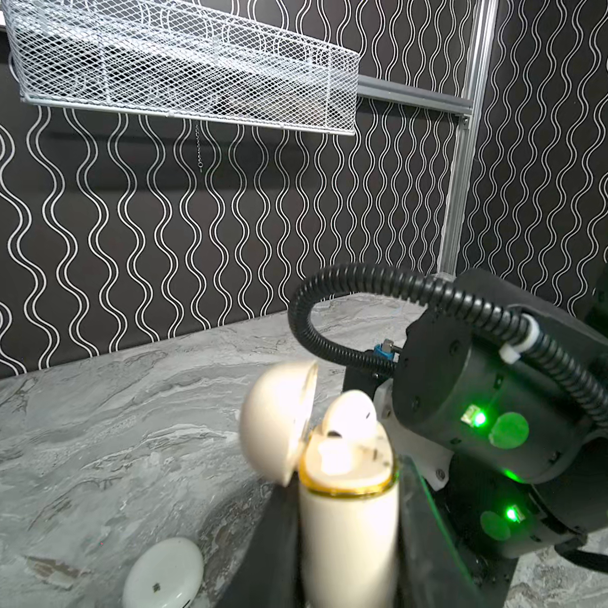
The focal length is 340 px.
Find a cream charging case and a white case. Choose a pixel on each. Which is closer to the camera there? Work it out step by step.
Cream charging case: pixel (350, 526), depth ≈ 6.5 cm
White case: pixel (163, 576), depth ≈ 23.2 cm
Compare the depths: 6.5 < 23.2
Closer to the camera: cream charging case
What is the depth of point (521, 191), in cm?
79.7
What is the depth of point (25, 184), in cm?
42.7
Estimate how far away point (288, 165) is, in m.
0.633
